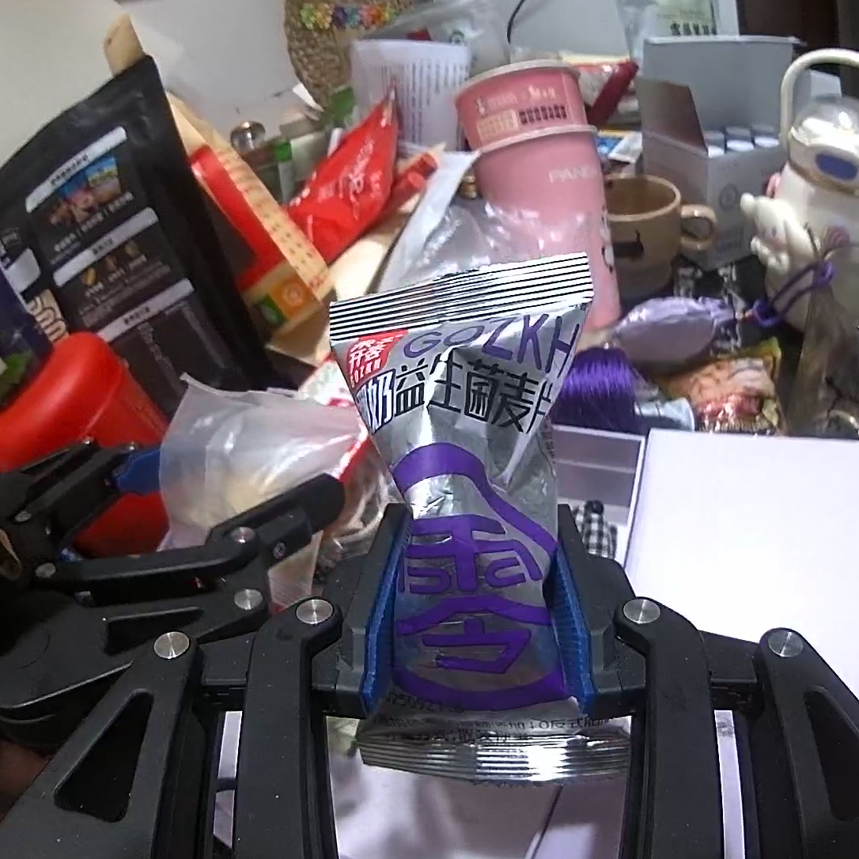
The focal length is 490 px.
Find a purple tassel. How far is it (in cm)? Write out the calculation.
Pixel: (599, 389)
Endpoints: (594, 428), (605, 348)
Size in the image = sqrt((605 - 594)**2 + (428 - 348)**2) = 81 px
Actual size ~ 3.8 cm
Distance from the camera = focal length * actual size / size in the image = 490 * 3.8 / 81 = 23.0 cm
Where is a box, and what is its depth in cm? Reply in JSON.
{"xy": [714, 82], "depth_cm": 32.3}
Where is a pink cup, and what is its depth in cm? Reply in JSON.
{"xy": [529, 96], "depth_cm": 24.2}
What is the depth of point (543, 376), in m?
0.107
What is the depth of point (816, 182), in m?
0.218
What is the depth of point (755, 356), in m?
0.244
